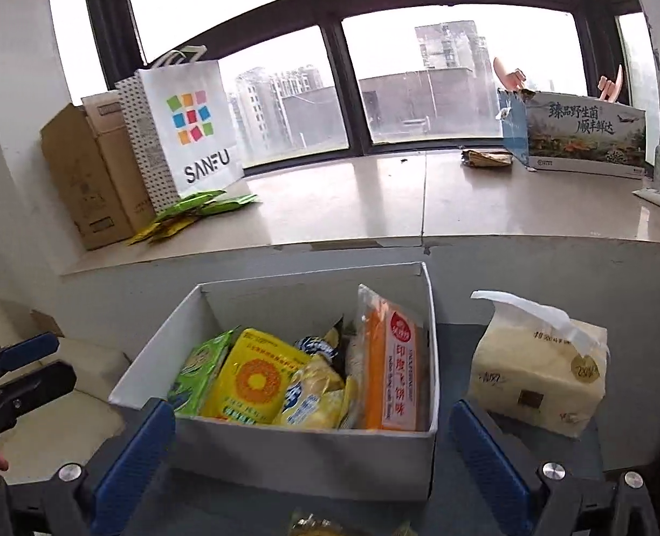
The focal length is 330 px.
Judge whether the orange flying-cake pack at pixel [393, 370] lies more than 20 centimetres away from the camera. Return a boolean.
True

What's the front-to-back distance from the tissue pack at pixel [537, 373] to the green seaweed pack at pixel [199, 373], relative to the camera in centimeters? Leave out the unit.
9.1

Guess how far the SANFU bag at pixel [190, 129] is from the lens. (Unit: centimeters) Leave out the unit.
77.0

